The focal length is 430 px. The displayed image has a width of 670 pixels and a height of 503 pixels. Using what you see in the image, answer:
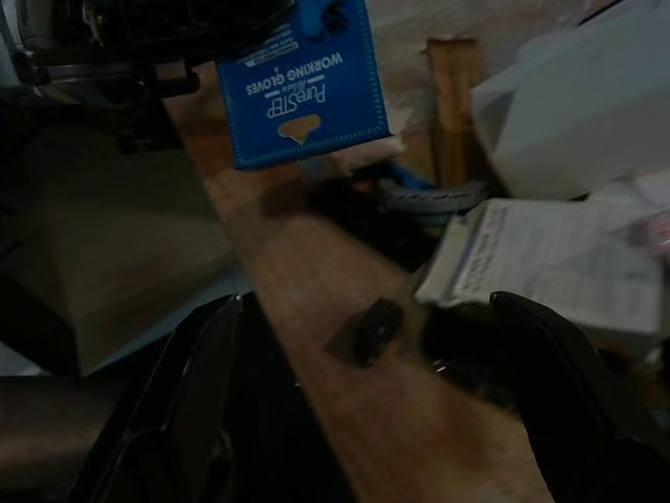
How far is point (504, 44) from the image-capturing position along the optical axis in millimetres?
277

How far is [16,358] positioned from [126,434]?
3.364 feet

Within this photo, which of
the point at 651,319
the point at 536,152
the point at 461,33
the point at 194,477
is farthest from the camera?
the point at 461,33

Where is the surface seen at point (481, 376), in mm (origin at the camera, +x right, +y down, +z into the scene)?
(61, 56, 179)

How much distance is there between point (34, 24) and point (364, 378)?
0.624 feet

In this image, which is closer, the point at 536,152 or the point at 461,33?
the point at 536,152

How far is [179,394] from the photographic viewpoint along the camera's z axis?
70 millimetres

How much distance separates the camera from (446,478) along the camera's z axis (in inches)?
6.25

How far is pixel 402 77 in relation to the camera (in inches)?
11.09

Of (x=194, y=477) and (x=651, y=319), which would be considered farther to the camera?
(x=651, y=319)

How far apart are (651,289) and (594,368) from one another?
11.0 centimetres

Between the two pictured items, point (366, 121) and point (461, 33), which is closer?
point (366, 121)

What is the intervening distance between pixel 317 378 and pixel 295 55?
137mm

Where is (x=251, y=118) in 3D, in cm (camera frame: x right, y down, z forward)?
(-3.4, -5.0, 17.1)

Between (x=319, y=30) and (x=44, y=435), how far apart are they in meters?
0.409

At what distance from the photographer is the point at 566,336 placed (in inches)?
3.12

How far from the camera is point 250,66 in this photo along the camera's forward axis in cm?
16.5

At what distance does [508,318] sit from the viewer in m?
0.098

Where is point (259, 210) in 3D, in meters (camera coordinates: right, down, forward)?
(-0.048, -0.021, 0.265)

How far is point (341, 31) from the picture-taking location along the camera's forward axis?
0.153m

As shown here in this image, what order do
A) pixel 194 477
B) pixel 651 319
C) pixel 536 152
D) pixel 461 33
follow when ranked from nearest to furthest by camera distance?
pixel 194 477
pixel 651 319
pixel 536 152
pixel 461 33

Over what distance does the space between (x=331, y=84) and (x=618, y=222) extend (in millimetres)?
136

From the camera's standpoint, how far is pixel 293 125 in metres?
0.165
